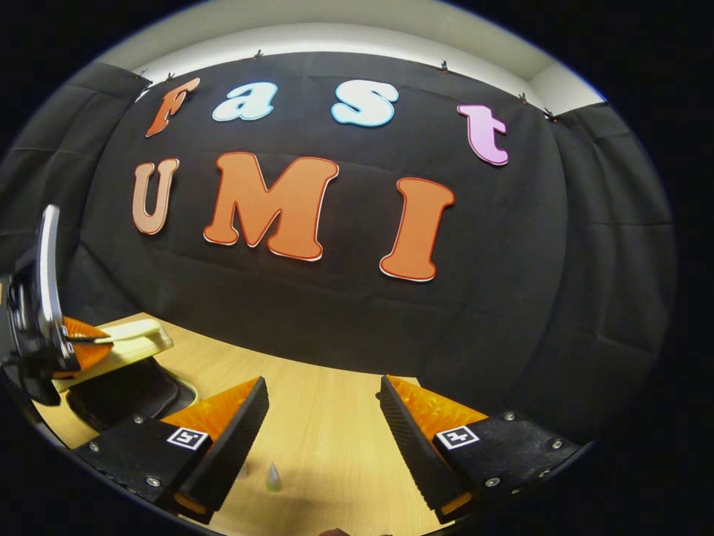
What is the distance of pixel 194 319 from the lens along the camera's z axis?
2.098 feet

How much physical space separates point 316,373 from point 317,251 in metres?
0.41

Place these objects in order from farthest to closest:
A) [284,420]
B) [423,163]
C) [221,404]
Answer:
[423,163] → [284,420] → [221,404]

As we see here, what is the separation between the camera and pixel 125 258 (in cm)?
57.9

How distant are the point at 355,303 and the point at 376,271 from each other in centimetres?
11.4

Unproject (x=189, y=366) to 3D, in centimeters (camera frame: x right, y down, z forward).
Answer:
(-44.0, 29.3, 48.8)

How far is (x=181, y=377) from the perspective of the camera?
1.385 ft

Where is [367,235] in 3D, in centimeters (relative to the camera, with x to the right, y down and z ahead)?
(2.7, -9.4, 61.8)

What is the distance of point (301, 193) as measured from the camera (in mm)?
583

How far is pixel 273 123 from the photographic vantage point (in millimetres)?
543

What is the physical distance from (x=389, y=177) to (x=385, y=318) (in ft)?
1.41

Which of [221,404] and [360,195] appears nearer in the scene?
[221,404]

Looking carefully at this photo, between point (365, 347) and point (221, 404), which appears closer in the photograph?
point (221, 404)

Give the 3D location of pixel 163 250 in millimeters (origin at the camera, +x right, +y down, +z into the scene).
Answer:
(-592, -81, 586)

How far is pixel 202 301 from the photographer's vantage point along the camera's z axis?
0.63 m

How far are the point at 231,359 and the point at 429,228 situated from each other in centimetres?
69.7

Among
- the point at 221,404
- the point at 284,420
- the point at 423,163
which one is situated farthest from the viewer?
the point at 423,163

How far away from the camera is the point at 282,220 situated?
595mm

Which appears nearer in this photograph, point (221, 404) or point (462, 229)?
point (221, 404)

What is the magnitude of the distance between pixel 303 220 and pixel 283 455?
0.61m

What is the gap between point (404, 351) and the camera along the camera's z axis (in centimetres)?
69.8

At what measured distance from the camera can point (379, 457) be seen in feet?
1.19

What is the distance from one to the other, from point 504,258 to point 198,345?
3.247 ft
